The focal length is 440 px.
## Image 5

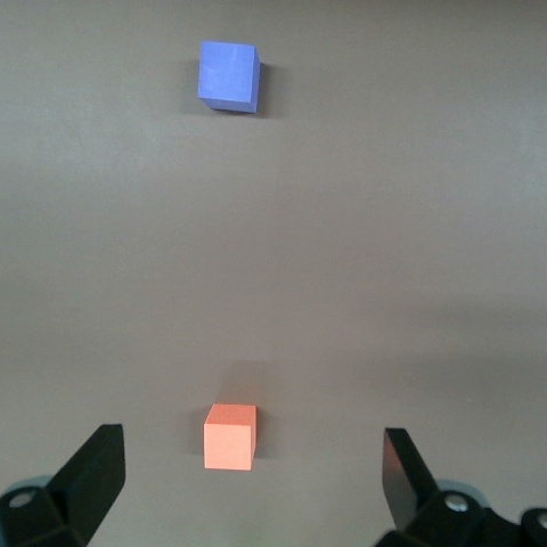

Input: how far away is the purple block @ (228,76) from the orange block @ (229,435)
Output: Around 43.0 cm.
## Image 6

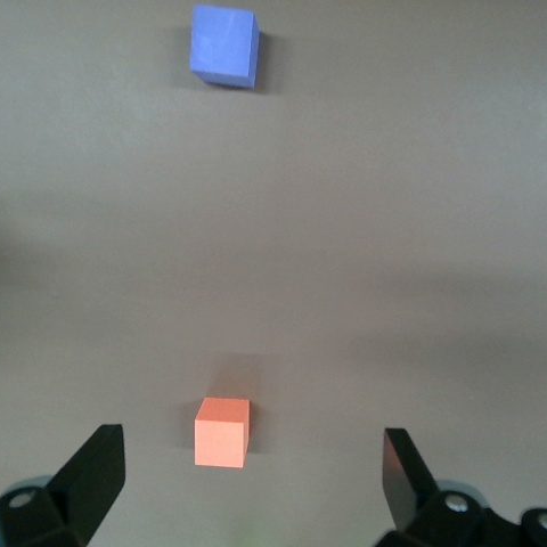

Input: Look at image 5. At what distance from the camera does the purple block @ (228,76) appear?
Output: Looks like 48.4 cm.
